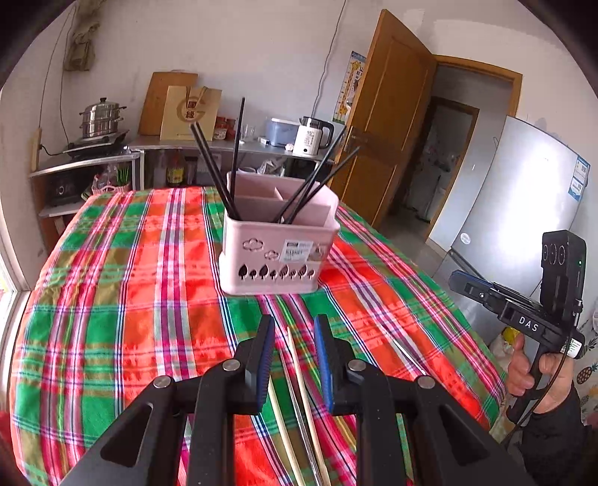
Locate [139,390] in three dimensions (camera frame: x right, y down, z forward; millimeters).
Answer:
(-154, 127, 159)

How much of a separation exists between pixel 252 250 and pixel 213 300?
83mm

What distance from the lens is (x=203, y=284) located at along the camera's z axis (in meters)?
0.299

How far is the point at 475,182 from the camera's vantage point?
1995 mm

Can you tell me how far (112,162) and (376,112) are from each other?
1579mm

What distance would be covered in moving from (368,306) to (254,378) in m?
0.311

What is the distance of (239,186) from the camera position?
1.010ft

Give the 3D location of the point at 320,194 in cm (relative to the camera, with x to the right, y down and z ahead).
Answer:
(3.6, -10.3, 34.0)

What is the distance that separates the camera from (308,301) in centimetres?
32.9

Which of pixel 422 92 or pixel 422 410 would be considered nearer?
pixel 422 410

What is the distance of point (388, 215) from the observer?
315.8 cm

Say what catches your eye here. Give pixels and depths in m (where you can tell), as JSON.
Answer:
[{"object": "wooden door", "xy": [389, 123], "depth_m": 1.344}, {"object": "white kettle", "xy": [312, 138], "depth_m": 1.179}, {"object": "silver fridge", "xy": [523, 209]}, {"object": "steamer pot", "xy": [101, 120]}, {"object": "plaid tablecloth", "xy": [131, 299], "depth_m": 0.238}, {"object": "metal chopstick", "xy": [295, 404], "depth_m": 0.202}]

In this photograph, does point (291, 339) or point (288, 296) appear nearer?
point (291, 339)

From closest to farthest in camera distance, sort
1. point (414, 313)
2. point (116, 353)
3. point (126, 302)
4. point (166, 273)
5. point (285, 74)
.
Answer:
point (116, 353)
point (126, 302)
point (166, 273)
point (414, 313)
point (285, 74)

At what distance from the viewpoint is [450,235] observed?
7.980ft

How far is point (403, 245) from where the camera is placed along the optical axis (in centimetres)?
246.0

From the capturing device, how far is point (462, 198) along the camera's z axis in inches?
86.52

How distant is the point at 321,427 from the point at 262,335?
0.164m
